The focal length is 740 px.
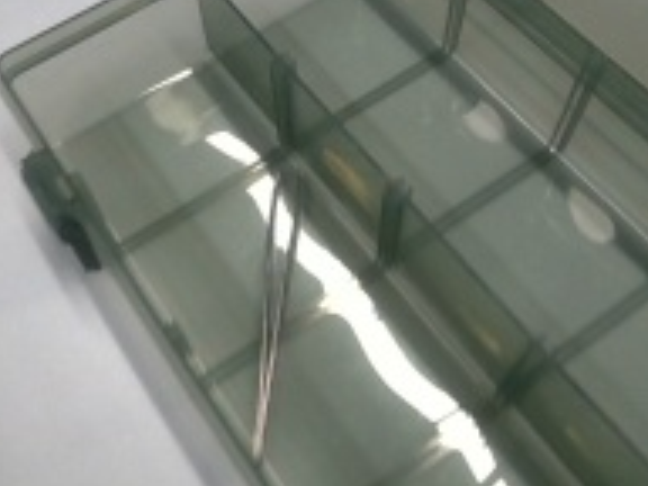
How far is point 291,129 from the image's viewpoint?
219mm

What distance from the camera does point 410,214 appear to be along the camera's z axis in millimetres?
179

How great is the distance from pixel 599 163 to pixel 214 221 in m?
0.11

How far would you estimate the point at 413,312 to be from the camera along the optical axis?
20.3cm

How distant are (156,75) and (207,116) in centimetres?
2.6

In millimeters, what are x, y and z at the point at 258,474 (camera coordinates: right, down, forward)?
(-14, 47, 149)

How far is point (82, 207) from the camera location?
17.9 cm

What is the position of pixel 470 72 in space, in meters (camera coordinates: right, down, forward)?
(0.046, -0.054, 0.240)

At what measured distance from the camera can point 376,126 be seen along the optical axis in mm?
232

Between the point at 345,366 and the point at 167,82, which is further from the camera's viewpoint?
the point at 167,82

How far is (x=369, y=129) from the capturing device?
23.1cm

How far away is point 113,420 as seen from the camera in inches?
7.54

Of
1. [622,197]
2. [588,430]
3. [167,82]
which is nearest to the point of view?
[588,430]

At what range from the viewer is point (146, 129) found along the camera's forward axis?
9.17 inches

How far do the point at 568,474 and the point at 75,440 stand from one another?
0.410 ft

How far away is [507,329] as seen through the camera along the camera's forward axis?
166 mm

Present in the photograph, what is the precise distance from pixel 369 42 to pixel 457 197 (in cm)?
6.5

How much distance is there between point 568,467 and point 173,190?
13.2 centimetres

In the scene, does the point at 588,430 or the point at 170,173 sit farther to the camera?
the point at 170,173

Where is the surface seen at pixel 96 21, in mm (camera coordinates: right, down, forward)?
(-65, -63, 204)

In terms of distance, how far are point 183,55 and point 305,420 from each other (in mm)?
130

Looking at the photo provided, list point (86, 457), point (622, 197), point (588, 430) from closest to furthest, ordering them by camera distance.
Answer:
point (588, 430), point (86, 457), point (622, 197)
